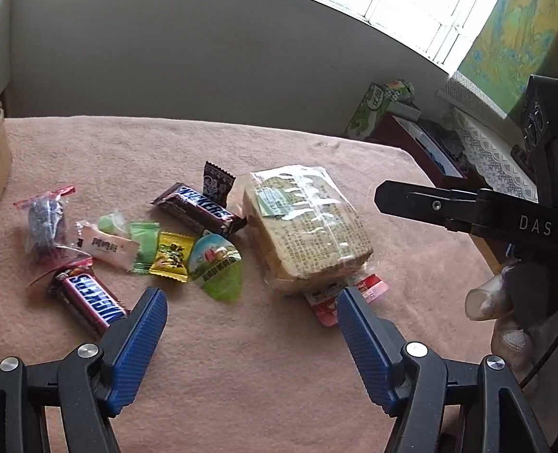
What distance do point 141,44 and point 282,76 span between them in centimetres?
41.2

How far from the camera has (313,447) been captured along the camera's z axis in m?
0.16

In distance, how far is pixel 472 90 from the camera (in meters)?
1.07

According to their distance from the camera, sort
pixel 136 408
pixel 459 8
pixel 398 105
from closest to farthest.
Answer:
pixel 136 408 → pixel 398 105 → pixel 459 8

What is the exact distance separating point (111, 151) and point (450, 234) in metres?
0.47

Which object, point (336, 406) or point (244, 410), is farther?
point (336, 406)

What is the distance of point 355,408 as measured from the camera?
0.18 m

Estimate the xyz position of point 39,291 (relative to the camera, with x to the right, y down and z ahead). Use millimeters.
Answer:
(-160, 47, 147)

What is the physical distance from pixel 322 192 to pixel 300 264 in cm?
7.4

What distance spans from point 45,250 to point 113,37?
63.7 centimetres

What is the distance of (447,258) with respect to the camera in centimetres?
35.7

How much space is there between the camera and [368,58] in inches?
32.44

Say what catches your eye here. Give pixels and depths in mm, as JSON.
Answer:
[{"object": "cluttered cabinet", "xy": [415, 125], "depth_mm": 963}, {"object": "yellow candy", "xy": [172, 255], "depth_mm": 205}, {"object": "green jelly cup", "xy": [220, 269], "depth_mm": 206}, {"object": "dark dried-fruit packet", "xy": [45, 218], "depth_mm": 154}, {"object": "pink cloth-covered table", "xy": [238, 374], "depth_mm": 174}]

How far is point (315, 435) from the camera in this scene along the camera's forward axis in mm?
162

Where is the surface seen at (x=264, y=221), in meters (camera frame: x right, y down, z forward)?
(-0.011, -0.004, 0.228)

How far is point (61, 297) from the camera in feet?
0.48

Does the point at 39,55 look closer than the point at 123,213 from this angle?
No

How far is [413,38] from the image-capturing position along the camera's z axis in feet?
5.33
